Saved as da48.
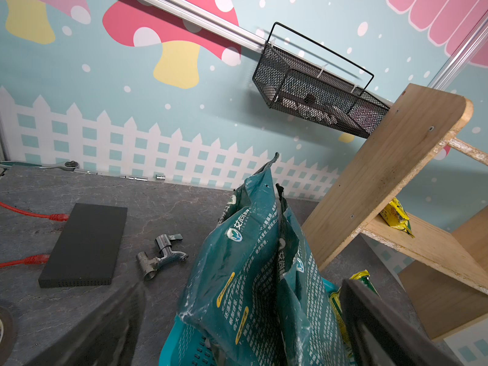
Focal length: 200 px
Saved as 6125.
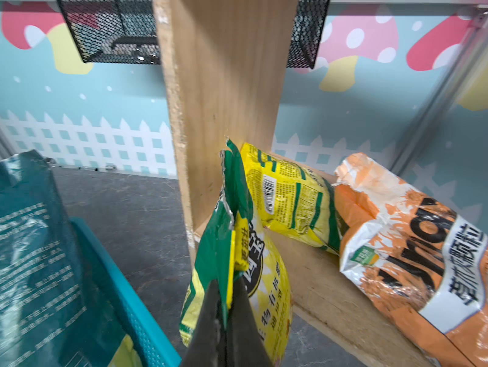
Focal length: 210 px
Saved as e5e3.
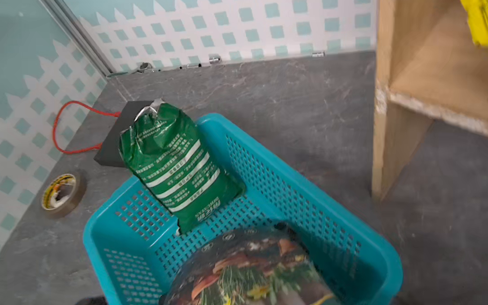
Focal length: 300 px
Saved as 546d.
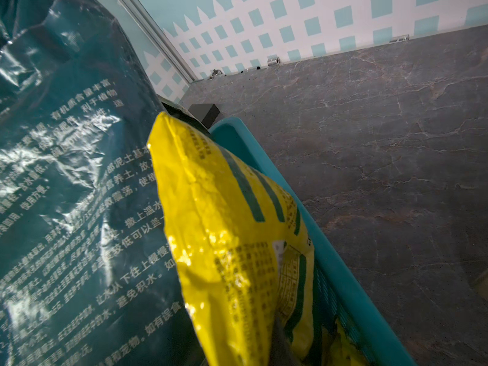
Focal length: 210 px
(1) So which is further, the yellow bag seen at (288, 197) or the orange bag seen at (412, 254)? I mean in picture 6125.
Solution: The yellow bag is further.
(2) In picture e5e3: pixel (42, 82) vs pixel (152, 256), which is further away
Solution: Pixel (42, 82) is further away.
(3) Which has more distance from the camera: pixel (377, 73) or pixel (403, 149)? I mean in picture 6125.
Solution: Pixel (403, 149) is farther.
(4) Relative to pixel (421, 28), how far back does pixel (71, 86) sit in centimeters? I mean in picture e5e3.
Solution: Just about 55.5 centimetres.
